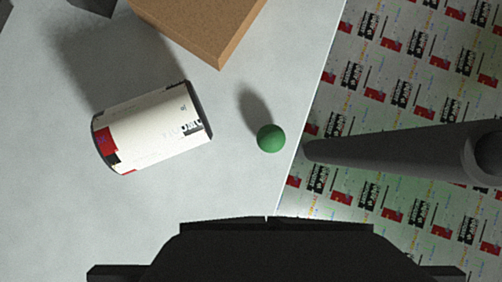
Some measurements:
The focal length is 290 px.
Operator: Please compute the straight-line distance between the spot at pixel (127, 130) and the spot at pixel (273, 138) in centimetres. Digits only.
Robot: 15.5
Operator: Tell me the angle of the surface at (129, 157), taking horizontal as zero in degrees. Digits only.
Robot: 39
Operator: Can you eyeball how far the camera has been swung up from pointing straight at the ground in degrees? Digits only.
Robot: 4
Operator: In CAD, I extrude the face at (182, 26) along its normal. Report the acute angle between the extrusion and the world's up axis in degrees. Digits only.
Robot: 0
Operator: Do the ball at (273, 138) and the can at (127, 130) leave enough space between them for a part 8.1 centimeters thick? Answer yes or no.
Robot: No
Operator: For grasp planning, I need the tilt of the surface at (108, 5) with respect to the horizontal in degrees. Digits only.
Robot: 90
